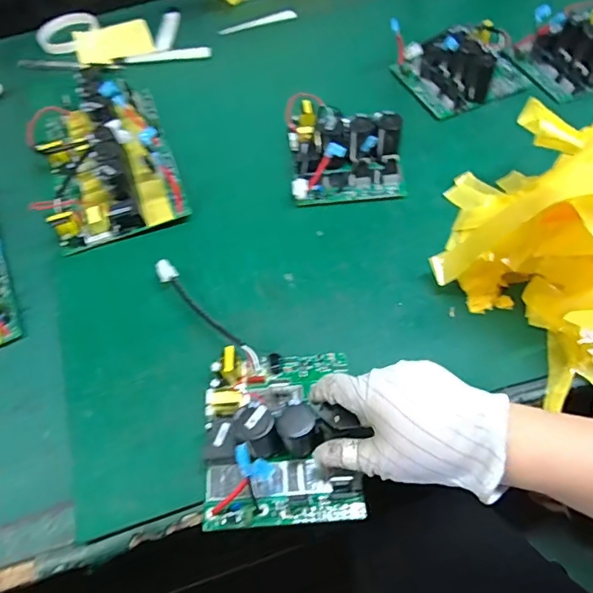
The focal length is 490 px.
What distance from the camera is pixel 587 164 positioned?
349 millimetres

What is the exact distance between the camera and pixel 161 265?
1.590 feet

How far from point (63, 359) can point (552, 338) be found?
44.8 centimetres

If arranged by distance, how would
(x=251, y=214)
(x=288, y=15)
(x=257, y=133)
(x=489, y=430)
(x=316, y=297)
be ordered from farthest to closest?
(x=288, y=15), (x=257, y=133), (x=251, y=214), (x=316, y=297), (x=489, y=430)

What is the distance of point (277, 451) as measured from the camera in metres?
0.384

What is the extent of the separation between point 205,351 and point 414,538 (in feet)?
0.911

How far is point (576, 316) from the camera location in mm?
396

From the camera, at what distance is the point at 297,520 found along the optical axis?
36.6 centimetres

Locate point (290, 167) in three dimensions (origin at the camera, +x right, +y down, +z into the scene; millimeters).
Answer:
(-7, -150, 566)

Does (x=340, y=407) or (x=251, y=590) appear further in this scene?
(x=251, y=590)

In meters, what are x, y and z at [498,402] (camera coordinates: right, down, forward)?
(0.131, 0.069, 0.317)

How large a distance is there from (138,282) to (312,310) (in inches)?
7.06

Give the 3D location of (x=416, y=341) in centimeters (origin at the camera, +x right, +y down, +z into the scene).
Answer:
(10.9, 4.1, 44.7)

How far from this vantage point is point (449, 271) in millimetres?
448

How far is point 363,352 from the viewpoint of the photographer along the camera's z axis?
444mm

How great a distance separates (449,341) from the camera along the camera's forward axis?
1.467ft

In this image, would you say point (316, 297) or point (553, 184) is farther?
point (316, 297)

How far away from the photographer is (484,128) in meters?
0.592

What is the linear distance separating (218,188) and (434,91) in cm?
30.5

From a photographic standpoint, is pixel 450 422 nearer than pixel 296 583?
Yes

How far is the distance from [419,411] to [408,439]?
0.019m

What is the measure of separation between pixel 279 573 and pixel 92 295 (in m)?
0.773

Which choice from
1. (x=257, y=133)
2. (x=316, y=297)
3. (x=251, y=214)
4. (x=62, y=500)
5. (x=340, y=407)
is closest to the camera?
(x=340, y=407)
